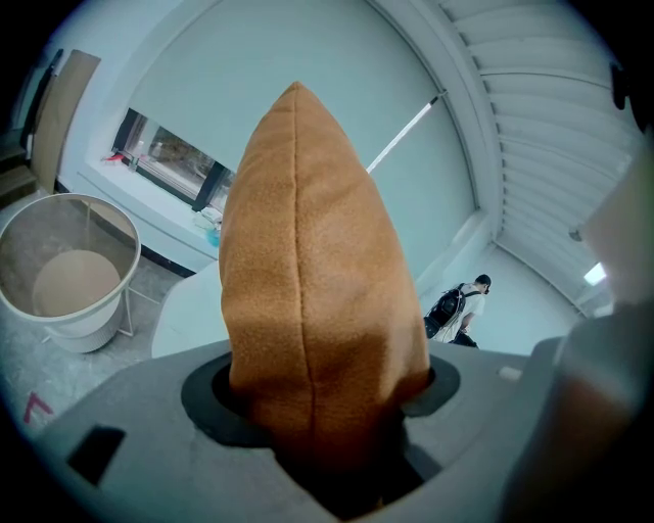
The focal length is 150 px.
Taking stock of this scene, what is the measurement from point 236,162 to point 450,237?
2.63 meters

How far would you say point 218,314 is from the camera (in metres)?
0.61

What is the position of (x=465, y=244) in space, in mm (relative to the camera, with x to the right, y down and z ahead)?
(2004, -200, 1830)

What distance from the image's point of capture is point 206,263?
86.7 cm

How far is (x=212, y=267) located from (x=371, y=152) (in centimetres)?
130.2

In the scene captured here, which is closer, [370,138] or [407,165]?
[370,138]

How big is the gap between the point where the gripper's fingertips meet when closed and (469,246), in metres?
2.82

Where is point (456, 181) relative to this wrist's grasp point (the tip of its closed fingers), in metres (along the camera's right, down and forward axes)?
(1.513, -0.978, 1.312)

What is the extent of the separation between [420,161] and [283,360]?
1.69m

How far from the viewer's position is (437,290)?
85.81 inches

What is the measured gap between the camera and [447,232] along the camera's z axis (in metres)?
1.83

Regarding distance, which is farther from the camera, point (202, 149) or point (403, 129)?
point (403, 129)

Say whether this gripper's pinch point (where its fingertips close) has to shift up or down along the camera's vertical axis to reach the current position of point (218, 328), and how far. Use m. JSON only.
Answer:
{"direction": "down", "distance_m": 0.258}

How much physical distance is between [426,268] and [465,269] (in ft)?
3.36

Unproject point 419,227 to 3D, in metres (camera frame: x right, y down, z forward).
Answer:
(1.020, -0.351, 1.582)

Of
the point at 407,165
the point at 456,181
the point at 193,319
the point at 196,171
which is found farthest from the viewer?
the point at 456,181

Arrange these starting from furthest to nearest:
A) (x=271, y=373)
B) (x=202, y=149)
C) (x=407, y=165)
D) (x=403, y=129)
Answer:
(x=407, y=165) → (x=403, y=129) → (x=202, y=149) → (x=271, y=373)

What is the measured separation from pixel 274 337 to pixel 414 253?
2.05 m

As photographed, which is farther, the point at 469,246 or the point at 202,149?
the point at 469,246

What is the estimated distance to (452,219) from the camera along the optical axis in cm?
172.7

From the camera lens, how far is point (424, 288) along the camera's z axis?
6.671ft

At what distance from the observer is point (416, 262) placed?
74.82 inches

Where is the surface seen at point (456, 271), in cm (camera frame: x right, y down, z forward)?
(208.7, 21.4, 211.1)

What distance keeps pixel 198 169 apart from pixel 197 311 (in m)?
1.00

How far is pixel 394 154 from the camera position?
106.9 cm

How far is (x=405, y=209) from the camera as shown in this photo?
139.2 cm

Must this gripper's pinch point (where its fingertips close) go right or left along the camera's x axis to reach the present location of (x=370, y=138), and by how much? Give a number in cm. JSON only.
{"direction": "right", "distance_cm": 29.5}
